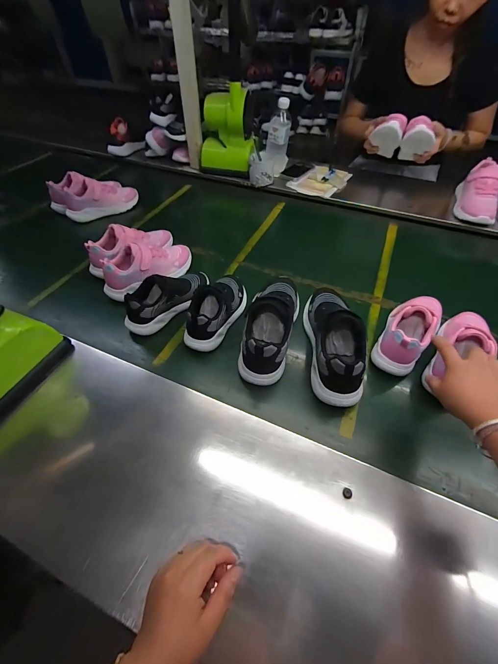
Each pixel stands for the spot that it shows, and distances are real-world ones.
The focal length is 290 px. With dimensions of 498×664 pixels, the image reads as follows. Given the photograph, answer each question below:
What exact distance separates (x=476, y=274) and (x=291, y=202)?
60.4 cm

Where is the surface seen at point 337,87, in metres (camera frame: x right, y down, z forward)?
(0.422, -1.166, 1.368)

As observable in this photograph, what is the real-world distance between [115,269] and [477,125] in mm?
1174

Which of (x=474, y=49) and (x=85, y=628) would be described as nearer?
(x=474, y=49)

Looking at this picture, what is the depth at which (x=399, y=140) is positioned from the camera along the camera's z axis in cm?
82.7

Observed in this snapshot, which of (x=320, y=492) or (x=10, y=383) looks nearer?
(x=320, y=492)

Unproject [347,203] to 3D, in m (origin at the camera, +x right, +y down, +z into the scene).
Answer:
(0.312, -0.407, 0.911)

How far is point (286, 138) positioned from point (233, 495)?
3.258 ft

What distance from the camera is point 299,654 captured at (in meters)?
0.289

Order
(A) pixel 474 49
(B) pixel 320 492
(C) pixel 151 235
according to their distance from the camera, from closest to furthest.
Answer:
(B) pixel 320 492 < (C) pixel 151 235 < (A) pixel 474 49

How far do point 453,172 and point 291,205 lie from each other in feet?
2.069

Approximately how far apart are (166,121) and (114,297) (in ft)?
2.419

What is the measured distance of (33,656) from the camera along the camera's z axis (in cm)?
80.5

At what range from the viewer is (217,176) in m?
1.003

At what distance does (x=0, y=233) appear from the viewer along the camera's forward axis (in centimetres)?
83.2

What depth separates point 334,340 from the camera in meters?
0.503

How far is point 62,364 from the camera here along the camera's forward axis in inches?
20.29

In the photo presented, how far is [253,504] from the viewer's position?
14.48 inches

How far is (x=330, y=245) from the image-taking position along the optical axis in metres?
1.039

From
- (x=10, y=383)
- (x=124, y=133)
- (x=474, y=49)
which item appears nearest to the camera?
(x=10, y=383)

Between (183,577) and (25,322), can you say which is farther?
(25,322)

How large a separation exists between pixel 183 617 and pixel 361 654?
18.5 cm

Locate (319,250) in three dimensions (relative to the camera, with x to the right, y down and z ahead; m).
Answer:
(0.260, -0.298, 1.053)
